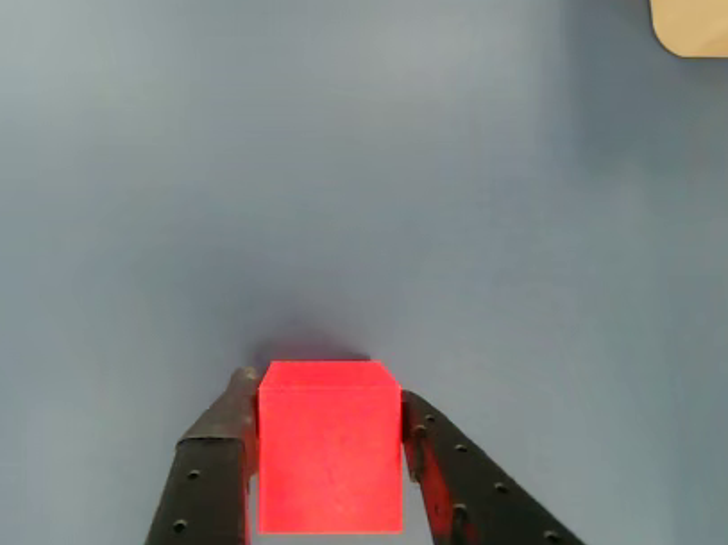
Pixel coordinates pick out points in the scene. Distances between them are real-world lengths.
* **Distance (the spot at pixel (632, 401), the spot at pixel (421, 231)):** 0.087 m
* **Distance (the spot at pixel (414, 533), the spot at pixel (319, 347)):** 0.061 m
* **Distance (the spot at pixel (492, 324), the spot at pixel (585, 224)):** 0.044 m
* **depth to the spot at pixel (585, 224):** 0.201 m
* **the spot at pixel (632, 401) distance to camera:** 0.205 m
* **lens-to-spot at pixel (319, 347) distance:** 0.185 m
